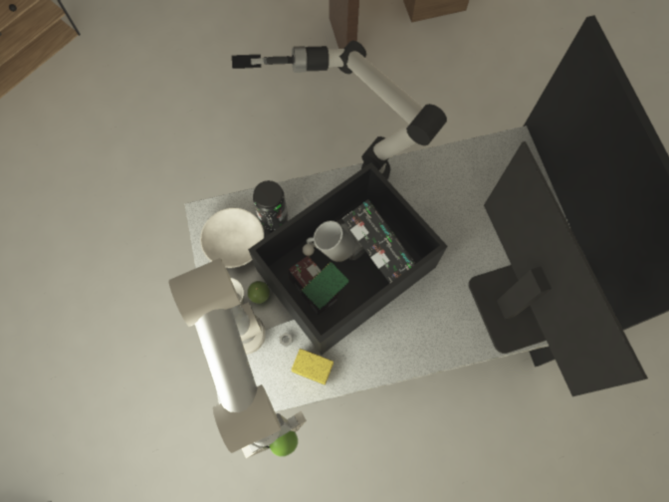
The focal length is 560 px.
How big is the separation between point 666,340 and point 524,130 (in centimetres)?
104.0

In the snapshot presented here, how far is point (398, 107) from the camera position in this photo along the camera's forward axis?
4.460ft

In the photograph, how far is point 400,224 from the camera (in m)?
1.544

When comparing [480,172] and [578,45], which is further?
[480,172]

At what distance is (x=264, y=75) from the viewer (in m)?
2.532

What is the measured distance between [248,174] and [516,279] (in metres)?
1.252

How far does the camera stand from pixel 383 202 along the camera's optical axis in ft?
5.082

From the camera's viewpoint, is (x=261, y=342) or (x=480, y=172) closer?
(x=261, y=342)

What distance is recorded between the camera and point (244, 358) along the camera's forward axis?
910mm

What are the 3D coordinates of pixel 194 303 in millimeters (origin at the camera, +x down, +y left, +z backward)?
(82, 218, -858)

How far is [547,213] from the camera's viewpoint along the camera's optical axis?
1.177m

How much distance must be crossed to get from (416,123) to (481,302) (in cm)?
53.8

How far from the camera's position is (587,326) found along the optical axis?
1.155 metres

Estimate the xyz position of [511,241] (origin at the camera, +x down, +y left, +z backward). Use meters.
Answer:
(-0.023, -0.431, -1.387)

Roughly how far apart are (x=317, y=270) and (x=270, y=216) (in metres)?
0.195

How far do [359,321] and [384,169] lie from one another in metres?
0.464

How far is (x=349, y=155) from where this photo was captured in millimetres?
2390

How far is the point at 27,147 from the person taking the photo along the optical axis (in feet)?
7.876

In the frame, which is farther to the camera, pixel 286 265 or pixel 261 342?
pixel 286 265

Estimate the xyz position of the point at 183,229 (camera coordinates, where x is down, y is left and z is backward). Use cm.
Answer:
(-8.8, 62.4, -227.1)

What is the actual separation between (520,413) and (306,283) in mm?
1061
